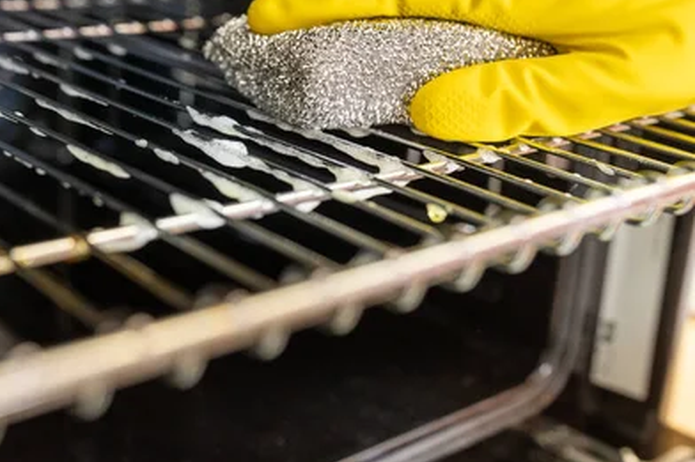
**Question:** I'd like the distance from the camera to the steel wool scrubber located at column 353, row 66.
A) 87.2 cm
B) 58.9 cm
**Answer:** B

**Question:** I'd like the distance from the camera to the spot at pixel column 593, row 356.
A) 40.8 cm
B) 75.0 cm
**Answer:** B

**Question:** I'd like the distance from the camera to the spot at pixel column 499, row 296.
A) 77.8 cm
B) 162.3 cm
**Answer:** A

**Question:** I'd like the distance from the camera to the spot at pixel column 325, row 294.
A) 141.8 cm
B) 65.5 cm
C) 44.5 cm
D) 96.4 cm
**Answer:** C

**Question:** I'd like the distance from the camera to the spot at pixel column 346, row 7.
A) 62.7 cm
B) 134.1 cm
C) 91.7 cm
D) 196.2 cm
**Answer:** A

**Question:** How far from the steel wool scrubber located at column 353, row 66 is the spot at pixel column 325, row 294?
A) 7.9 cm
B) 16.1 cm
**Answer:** B

